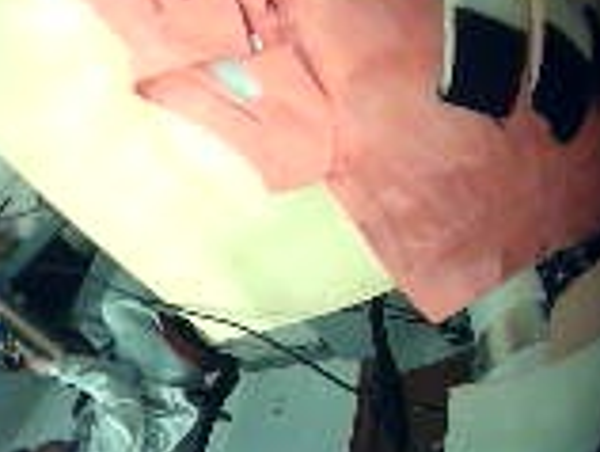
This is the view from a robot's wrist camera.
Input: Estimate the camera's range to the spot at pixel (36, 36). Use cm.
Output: Maybe 16.0 centimeters.
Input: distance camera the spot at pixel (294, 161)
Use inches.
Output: About 9.4 inches from the camera.
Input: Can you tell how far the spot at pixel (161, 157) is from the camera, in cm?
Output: I'd estimate 25.9 centimeters.
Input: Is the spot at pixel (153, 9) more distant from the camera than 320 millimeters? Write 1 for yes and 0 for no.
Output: 0
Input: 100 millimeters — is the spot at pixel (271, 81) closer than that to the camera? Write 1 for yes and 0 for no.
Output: 0
